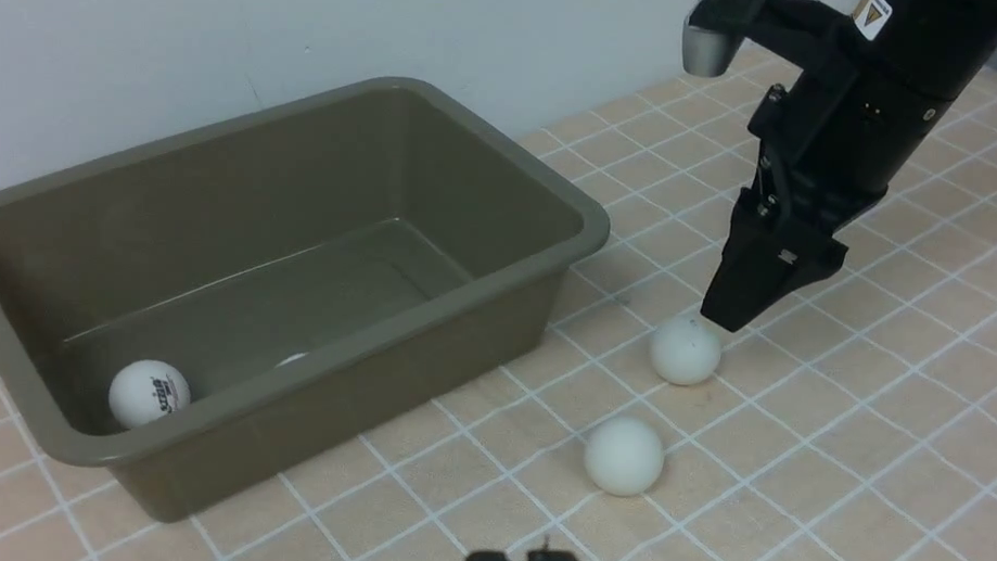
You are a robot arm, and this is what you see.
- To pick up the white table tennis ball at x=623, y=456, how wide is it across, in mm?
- About 40mm.
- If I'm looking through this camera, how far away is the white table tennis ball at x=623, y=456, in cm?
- Maybe 49.2cm.
